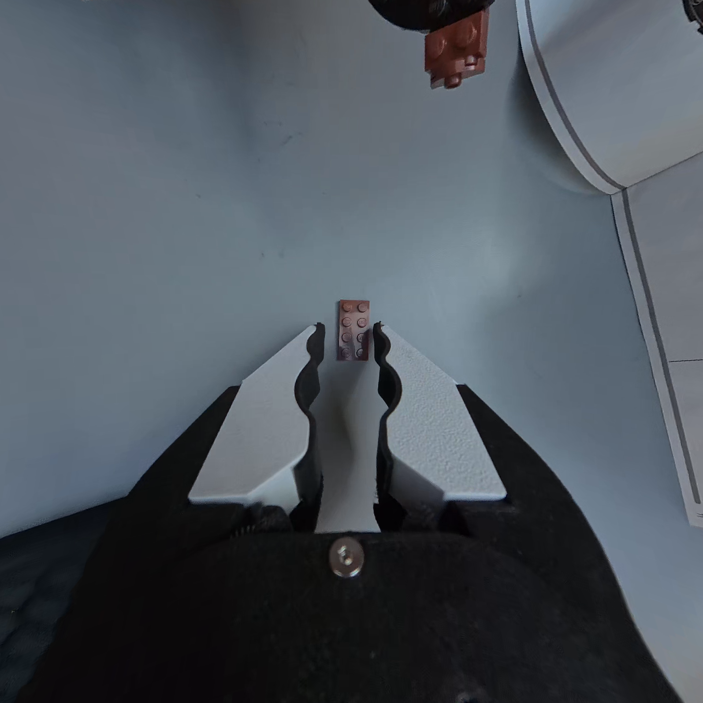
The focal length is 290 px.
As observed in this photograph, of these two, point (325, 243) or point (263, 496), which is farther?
point (325, 243)

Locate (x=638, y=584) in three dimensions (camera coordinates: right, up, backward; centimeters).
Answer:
(16.2, -13.1, -16.7)

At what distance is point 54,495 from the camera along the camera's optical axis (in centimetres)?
14.3

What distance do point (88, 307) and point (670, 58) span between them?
285mm

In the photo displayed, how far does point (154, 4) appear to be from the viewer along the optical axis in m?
0.16

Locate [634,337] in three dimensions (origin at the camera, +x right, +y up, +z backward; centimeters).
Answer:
(16.5, 0.8, -17.2)

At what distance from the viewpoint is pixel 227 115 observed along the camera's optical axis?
15.8 cm

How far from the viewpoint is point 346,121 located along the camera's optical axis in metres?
0.16

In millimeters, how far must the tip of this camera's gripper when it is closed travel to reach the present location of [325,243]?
47

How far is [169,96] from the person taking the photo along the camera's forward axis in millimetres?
155

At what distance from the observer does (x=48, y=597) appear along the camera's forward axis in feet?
0.41

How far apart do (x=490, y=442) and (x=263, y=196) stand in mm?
158

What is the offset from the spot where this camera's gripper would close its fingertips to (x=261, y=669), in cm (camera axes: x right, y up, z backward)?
(-1.0, -5.5, 11.4)

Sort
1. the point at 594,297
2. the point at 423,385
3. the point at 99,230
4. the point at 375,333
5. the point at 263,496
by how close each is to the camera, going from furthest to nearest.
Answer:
1. the point at 594,297
2. the point at 99,230
3. the point at 375,333
4. the point at 423,385
5. the point at 263,496

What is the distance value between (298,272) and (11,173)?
0.15 meters

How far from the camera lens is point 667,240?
15.6cm

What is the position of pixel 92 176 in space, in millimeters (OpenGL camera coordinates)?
(-132, 89, -151)

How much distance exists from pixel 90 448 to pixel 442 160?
239 mm

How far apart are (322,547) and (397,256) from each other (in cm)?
14.4

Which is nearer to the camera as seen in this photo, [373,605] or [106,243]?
[373,605]

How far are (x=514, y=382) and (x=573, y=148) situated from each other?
0.13 m

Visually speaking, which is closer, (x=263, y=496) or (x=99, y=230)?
(x=263, y=496)

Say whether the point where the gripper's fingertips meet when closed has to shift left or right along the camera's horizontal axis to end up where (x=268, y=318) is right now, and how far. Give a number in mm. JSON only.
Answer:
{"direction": "left", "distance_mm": 42}

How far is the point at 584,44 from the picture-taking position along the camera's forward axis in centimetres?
14.4

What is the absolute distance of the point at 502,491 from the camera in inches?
2.52

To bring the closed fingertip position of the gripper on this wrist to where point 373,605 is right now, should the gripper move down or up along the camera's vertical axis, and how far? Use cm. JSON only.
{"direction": "down", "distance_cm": 5.2}

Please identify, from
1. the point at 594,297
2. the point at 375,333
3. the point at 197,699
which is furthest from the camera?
the point at 594,297
